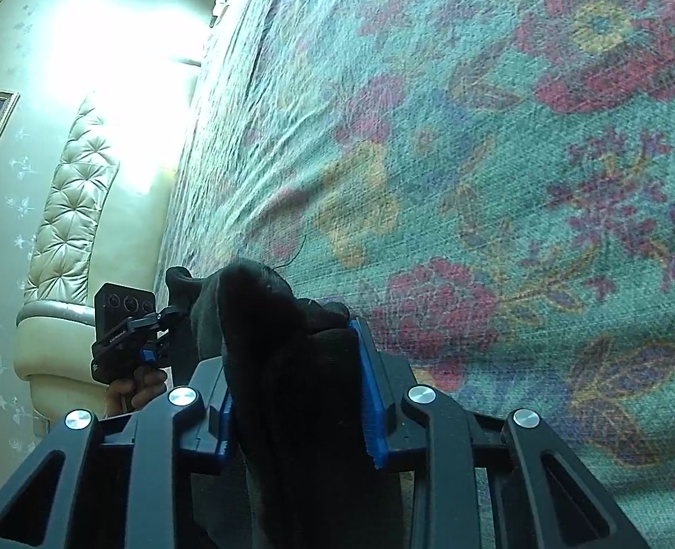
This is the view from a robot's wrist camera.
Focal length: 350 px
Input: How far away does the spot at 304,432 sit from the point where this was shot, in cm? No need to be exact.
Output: The camera is 11 cm from the spot at 304,432.
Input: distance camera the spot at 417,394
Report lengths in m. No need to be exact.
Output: Close to 0.08 m.
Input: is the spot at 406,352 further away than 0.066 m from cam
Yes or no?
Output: Yes.
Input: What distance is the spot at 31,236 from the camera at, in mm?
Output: 1235 mm or so.
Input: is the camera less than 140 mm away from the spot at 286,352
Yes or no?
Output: Yes.
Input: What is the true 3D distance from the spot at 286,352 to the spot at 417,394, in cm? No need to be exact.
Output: They're about 4 cm apart.
